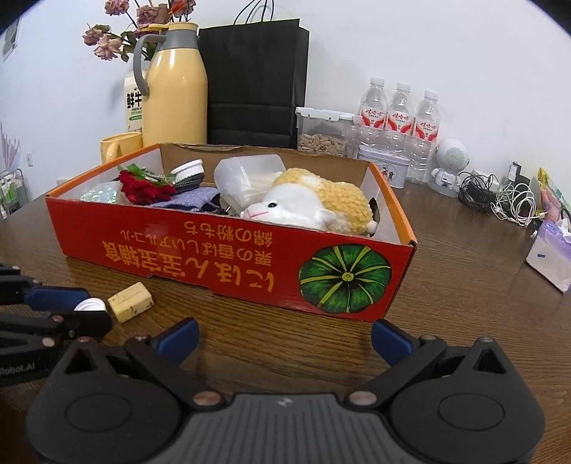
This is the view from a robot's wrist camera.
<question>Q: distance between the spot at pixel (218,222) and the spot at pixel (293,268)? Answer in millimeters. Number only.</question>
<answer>55</answer>
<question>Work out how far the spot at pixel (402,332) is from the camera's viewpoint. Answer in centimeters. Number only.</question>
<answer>11</answer>
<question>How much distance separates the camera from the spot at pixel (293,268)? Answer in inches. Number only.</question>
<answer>7</answer>
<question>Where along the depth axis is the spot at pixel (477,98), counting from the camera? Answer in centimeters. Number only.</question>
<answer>43</answer>
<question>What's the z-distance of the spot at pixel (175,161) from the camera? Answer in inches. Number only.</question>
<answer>15</answer>
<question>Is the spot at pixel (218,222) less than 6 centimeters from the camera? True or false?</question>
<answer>False</answer>
